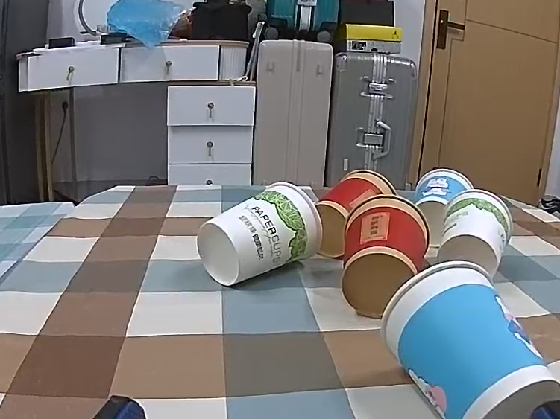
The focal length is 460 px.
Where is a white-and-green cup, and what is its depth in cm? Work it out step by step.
Location: (274, 229)
Endpoints: (199, 254), (316, 211)
Apparent size = sqrt((316 - 199)^2 + (254 - 211)^2) = 125 px
Real size ≈ 10.2 cm
Distance = focal length * real size / apparent size = 460 * 10.2 / 125 = 37.5 cm
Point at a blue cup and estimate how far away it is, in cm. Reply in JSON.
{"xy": [449, 330], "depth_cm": 21.1}
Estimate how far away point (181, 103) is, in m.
1.607
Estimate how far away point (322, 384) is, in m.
0.252
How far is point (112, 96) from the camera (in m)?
1.861
